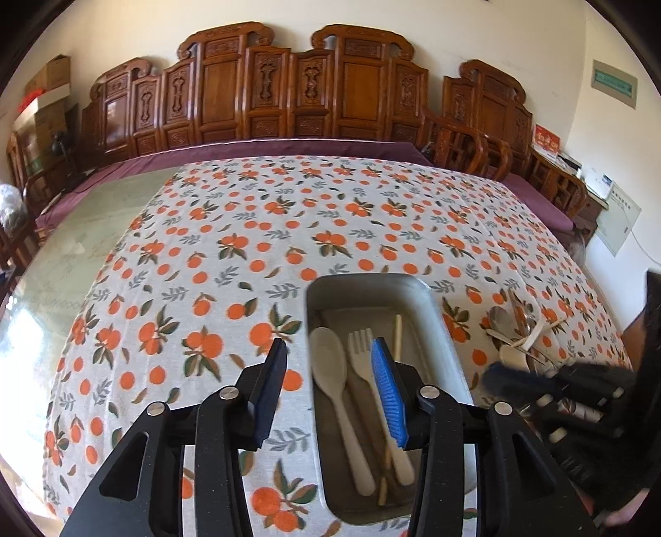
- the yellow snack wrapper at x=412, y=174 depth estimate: not visible
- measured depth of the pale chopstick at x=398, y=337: 25.4 centimetres
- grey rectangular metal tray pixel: x=434, y=314
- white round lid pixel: can't see any white round lid
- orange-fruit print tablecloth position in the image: x=256, y=231
